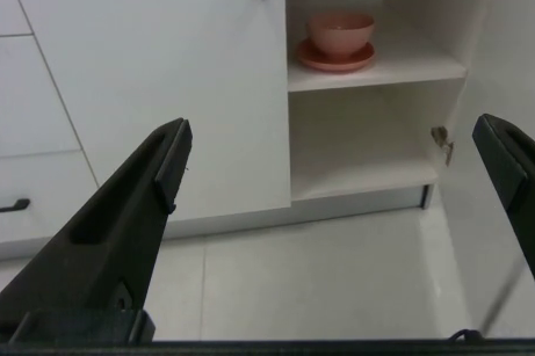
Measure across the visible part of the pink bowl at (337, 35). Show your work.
Physical span: about 12.8 cm
Edge pixels: (309, 35), (370, 35)
Apparent span = 370 - 309 = 61 px
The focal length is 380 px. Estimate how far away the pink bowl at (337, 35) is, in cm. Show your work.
Distance = focal length * physical span / apparent span = 380 * 12.8 / 61 = 79.7 cm
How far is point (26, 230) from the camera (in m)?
0.81
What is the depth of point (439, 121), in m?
0.92
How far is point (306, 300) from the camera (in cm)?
82.9
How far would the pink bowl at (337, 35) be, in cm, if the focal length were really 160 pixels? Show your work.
Distance = focal length * physical span / apparent span = 160 * 12.8 / 61 = 33.6 cm
